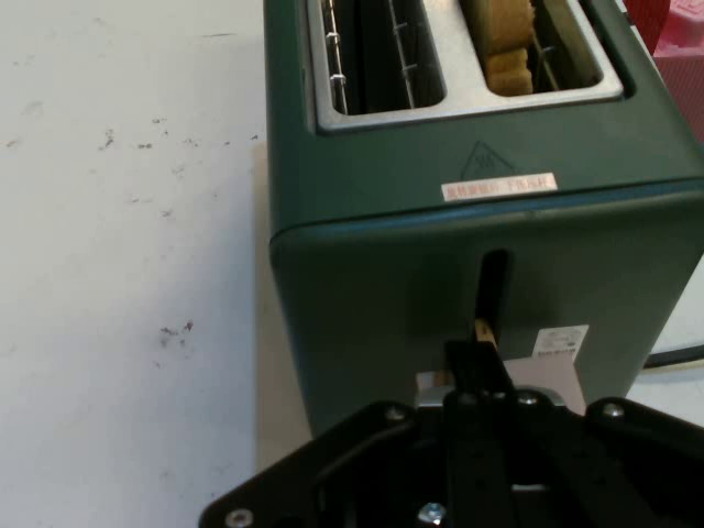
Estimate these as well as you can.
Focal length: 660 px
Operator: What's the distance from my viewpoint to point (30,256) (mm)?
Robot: 383 mm
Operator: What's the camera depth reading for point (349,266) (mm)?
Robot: 176 mm
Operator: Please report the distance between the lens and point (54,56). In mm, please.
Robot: 494 mm
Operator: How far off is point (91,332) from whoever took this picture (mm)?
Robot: 350 mm
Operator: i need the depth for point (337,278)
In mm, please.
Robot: 180 mm
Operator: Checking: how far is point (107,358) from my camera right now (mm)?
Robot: 341 mm
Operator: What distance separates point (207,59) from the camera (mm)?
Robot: 481 mm
